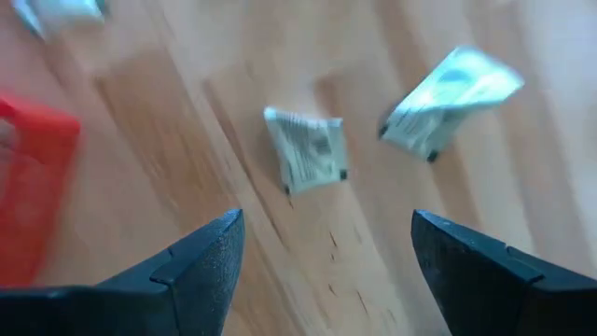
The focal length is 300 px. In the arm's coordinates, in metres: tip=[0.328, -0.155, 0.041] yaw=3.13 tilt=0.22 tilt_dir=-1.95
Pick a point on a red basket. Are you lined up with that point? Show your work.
Red basket: pixel (38, 146)
Spot straight below the gripper: (316, 189)
Offset right in the image ≈ -0.121 m
Offset up in the image ≈ 0.026 m
Image right, in the arm's axes = (cos(yaw), sin(yaw)) = (cos(3.13), sin(3.13)) = (-1.000, 0.012)
Image up, in the arm's axes = (-sin(yaw), cos(yaw)) = (-0.012, -1.000)
Move = offset right × image right + offset up × image up = -0.121 × (-1.000, 0.012) + 0.026 × (-0.012, -1.000) = (0.121, -0.027) m
Target = tip + move = (0.328, -0.155) + (0.121, -0.027) = (0.449, -0.182) m
Distance to move = √(0.121² + (-0.027)²) = 0.124 m
Lined up (within 0.02 m)? 0.124 ≥ 0.02, so no
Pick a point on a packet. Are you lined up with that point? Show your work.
Packet: pixel (308, 138)
Spot straight below the gripper: (316, 189)
Offset right in the image ≈ -0.006 m
Offset up in the image ≈ 0.028 m
Image right, in the arm's axes = (cos(yaw), sin(yaw)) = (cos(3.13), sin(3.13)) = (-1.000, 0.012)
Image up, in the arm's axes = (-sin(yaw), cos(yaw)) = (-0.012, -1.000)
Move = offset right × image right + offset up × image up = -0.006 × (-1.000, 0.012) + 0.028 × (-0.012, -1.000) = (0.006, -0.028) m
Target = tip + move = (0.328, -0.155) + (0.006, -0.028) = (0.334, -0.183) m
Distance to move = √(0.006² + (-0.028)²) = 0.029 m
Lined up (within 0.02 m)? 0.029 ≥ 0.02, so no
